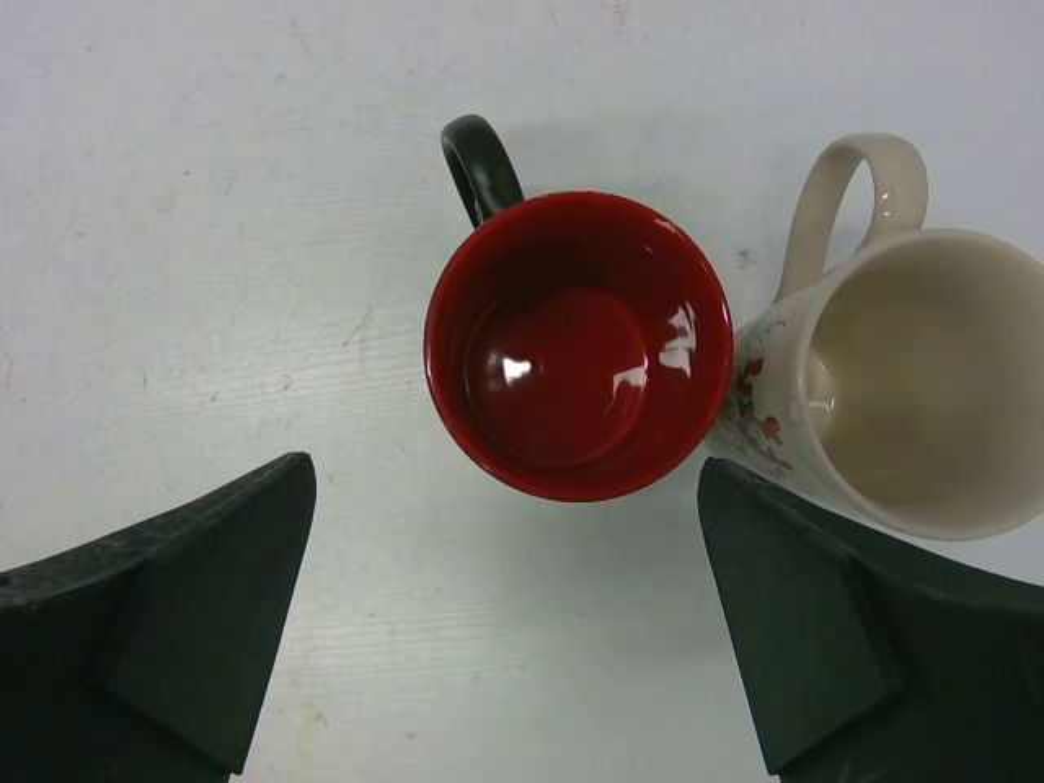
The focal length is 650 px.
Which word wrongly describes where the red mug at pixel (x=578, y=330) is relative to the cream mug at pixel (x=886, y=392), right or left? right
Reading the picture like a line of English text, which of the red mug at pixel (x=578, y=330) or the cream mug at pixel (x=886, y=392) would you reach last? the cream mug
